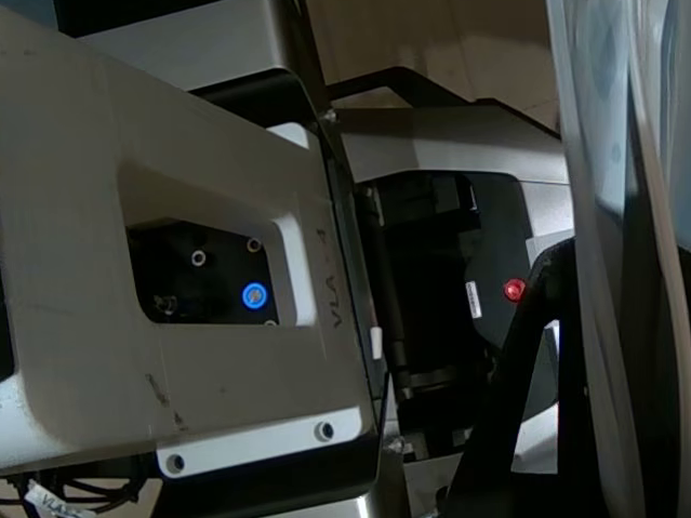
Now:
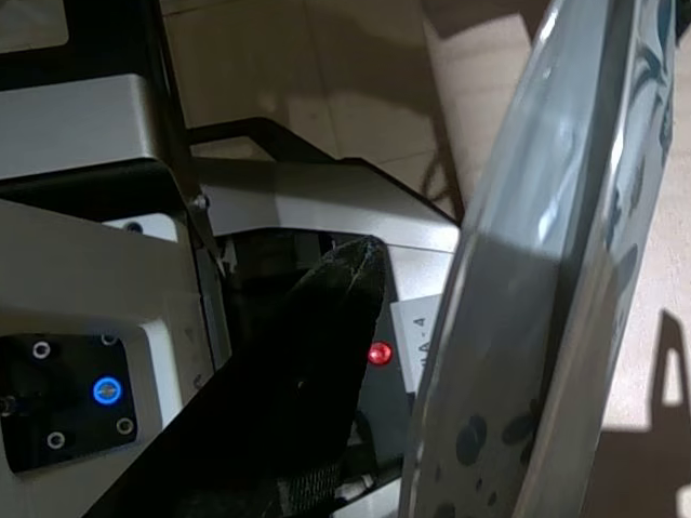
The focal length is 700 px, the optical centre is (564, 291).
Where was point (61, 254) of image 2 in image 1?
[190, 130]
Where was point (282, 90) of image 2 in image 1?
[420, 45]
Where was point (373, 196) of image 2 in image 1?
[505, 133]
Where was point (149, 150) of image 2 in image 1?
[281, 62]
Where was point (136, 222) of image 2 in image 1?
[272, 130]
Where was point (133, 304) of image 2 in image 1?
[264, 193]
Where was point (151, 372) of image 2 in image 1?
[286, 268]
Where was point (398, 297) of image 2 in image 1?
[533, 234]
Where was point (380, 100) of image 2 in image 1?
[513, 48]
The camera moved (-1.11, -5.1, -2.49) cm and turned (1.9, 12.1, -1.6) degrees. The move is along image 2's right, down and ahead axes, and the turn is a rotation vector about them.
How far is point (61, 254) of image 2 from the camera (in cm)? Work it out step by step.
In image 1: (190, 130)
Lens distortion: small
With the camera's turn undone = (190, 130) rotated by (-1.9, -12.1, 1.6) degrees = (-18, 118)
Shift in y = 118 − 254 = -136 px
Pixels from centre = 118 − 291 = -173 px
Depth = (focal length × move down − pixels from centre × move ahead) / shift = (700 × (-5.1) − (-173) × (-2.49)) / (-136) = (-3570 − 430.77) / (-136) = -4000.77 / (-136) = 29.4 cm
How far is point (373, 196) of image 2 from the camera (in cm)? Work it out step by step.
In image 1: (505, 133)
Lens distortion: small
With the camera's turn undone = (505, 133) rotated by (-1.9, -12.1, 1.6) degrees = (356, 148)
Shift in y = 148 − 196 = -48 px
Pixels from centre = 148 − 291 = -143 px
Depth = (focal length × move down − pixels from centre × move ahead) / shift = (700 × (-5.1) − (-143) × (-2.49)) / (-48) = (-3570 − 356.07) / (-48) = -3926.07 / (-48) = 81.8 cm
